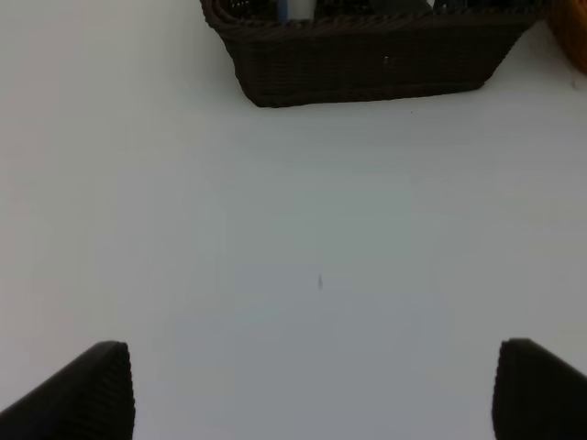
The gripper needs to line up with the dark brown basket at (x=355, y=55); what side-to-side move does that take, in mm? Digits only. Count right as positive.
+48
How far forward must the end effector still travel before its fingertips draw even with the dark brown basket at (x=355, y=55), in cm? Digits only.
39.9
